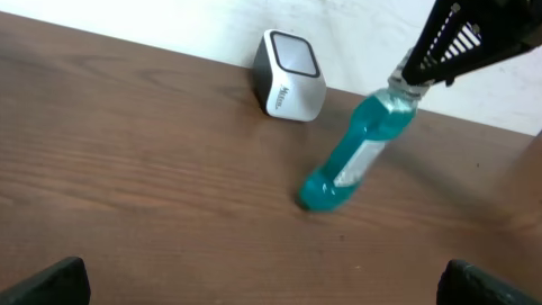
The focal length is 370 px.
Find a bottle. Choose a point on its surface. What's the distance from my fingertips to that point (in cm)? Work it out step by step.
Where the fingertips would meet: pixel (257, 279), depth ≈ 9.5 cm
Bottle: pixel (385, 114), depth ≈ 30.7 cm
Forward = object depth − fingertip depth = 30.7 − 9.5 = 21.2 cm
Right of the fingertips ≈ 10.5 cm
Down from the fingertips ≈ -6.4 cm
Distance = √(forward² + right² + down²) = √(21.2² + 10.5² + (-6.4)²) = 24.5 cm
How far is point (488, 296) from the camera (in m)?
0.075
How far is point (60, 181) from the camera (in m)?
0.295
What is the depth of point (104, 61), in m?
0.467
